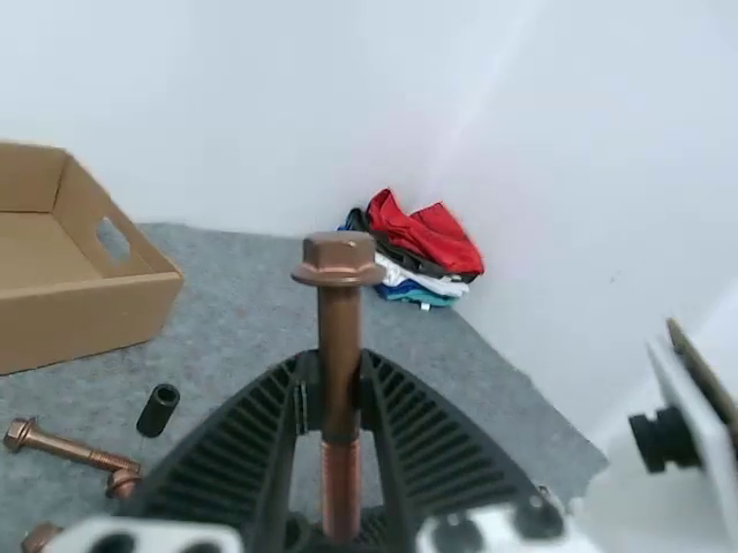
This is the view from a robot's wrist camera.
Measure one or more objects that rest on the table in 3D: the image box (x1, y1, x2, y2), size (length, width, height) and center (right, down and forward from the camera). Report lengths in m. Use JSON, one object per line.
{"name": "black cylinder", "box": [136, 384, 180, 438], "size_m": [0.018, 0.015, 0.033], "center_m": [-0.141, 0.090, 0.347]}

